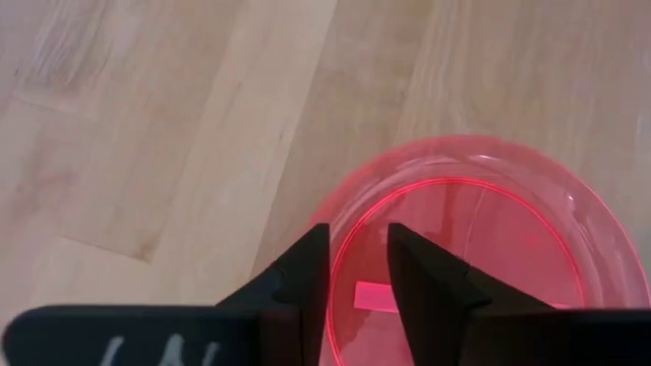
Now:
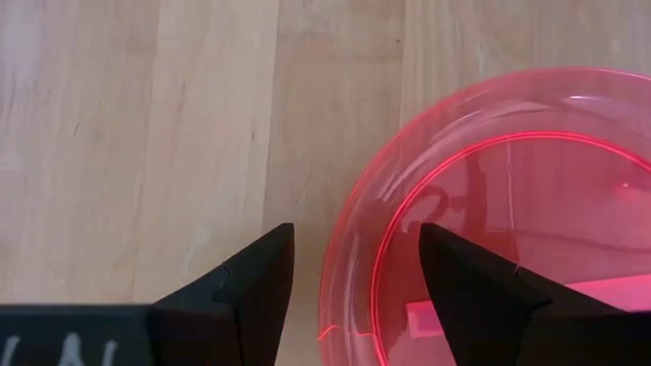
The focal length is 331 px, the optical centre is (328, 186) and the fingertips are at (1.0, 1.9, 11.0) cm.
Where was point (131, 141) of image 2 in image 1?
[187, 120]
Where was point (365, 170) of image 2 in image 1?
[349, 176]
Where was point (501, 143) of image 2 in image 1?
[455, 183]
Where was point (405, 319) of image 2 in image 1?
[353, 293]
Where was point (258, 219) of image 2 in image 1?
[270, 202]
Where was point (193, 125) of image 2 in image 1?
[238, 118]
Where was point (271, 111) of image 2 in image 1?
[298, 122]
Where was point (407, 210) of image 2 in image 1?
[371, 216]
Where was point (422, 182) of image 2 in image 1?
[389, 196]
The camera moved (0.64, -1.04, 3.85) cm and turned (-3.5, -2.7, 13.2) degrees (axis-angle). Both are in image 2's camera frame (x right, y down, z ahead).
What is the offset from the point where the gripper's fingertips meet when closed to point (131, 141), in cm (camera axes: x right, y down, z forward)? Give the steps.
Match in image 1: (187, 120)
Lens distortion: small
Corrected for the turn = (187, 120) rotated by (3.5, 2.7, -13.2) degrees = (190, 132)
Parallax in x = 190 - 131 = 59 px
Pixels from centre = 190 - 328 = -138 px
Depth = (focal length × move right - pixels from centre × move ahead) / parallax = (331 × 0.64 - (-138) × 3.85) / 59 = (211.84 - (-531.3)) / 59 = 743.14 / 59 = 12.6 cm
Right of the camera = (x - centre x) × depth / focal length = (131 - 328) × 12.6 / 331 = -7.5 cm
Down from the camera = (y - centre y) × depth / focal length = (141 - 186) × 12.6 / 331 = -1.7 cm
Offset = (right, down, depth) - fingertips = (-7.5, -1.7, 12.6) - (1.0, 1.9, 11.0) = (-8.5, -3.6, 1.6) cm
Would closing now pinch that exact spot? no
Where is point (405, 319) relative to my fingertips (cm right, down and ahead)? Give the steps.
Match in image 1: (353, 293)
Lens distortion: small
Corrected for the turn = (353, 293) rotated by (3.5, 2.7, -13.2) degrees = (389, 262)
Parallax in y = 262 - 319 = -57 px
Pixels from centre = 262 - 186 = 76 px
Depth = (focal length × move down - pixels from centre × move ahead) / parallax = (331 × (-1.04) - 76 × 3.85) / (-57) = (-344.24 - 292.6) / (-57) = -636.84 / (-57) = 11.2 cm
Right of the camera = (x - centre x) × depth / focal length = (405 - 328) × 11.2 / 331 = 2.6 cm
Down from the camera = (y - centre y) × depth / focal length = (319 - 186) × 11.2 / 331 = 4.5 cm
Offset = (right, down, depth) - fingertips = (2.6, 4.5, 11.2) - (1.0, 1.9, 11.0) = (1.6, 2.6, 0.2) cm
Would closing now pinch that exact spot? no
